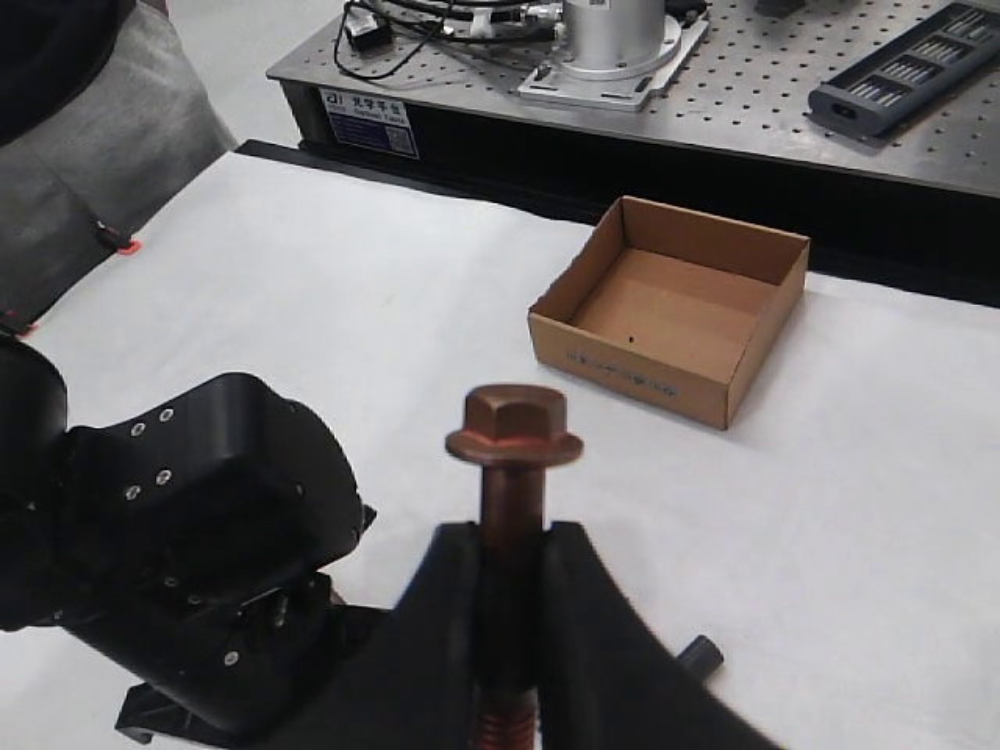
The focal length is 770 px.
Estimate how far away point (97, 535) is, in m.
0.23
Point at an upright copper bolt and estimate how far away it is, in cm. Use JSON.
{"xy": [511, 471], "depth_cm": 10.4}
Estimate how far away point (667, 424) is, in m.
0.52
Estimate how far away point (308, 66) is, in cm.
84.9
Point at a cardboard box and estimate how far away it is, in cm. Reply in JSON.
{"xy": [625, 352], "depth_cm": 50.6}
